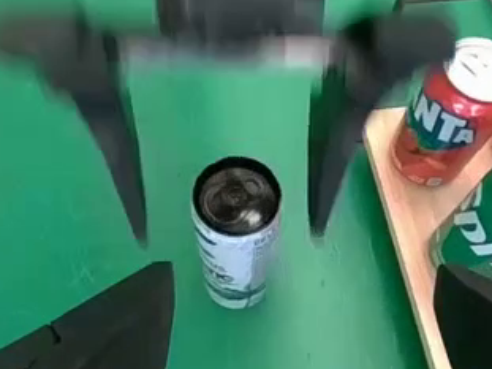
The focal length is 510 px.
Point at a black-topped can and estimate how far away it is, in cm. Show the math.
Position in the image: (238, 189)
Edge pixels: (196, 232), (277, 232)
Size in pixels = 277 - 196 = 81 px
Real size ~ 4.8 cm
Distance = focal length * real size / size in pixels = 510 * 4.8 / 81 = 30.2 cm
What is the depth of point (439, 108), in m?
0.361
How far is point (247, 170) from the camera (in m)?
0.305
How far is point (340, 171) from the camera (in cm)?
23.5
